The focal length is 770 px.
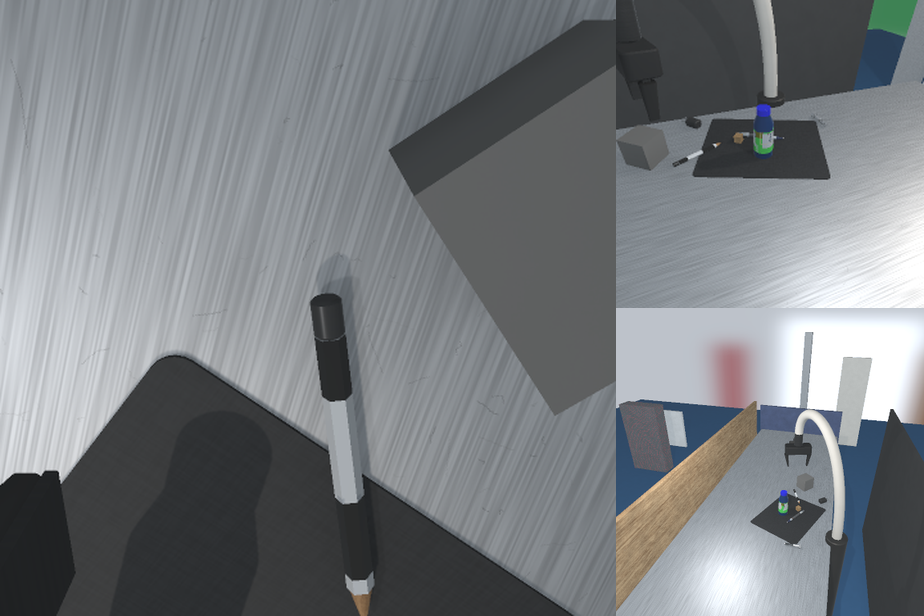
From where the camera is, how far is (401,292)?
0.787 feet

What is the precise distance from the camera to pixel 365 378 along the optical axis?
0.821 ft

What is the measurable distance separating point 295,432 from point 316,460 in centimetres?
1.3

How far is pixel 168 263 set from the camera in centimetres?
23.8

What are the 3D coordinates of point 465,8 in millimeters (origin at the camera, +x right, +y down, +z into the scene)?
(43, -83, 211)

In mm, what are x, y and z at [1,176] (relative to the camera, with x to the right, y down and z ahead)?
(-90, -39, 229)

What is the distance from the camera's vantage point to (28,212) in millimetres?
233

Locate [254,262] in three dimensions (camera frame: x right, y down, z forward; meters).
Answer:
(-0.016, -0.014, 0.237)

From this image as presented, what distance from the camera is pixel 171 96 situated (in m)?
0.22

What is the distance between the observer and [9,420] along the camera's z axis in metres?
0.26

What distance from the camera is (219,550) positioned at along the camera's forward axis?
0.27 metres

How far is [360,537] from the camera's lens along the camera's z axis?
25.9 centimetres

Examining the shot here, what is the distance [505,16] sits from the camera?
0.21 m
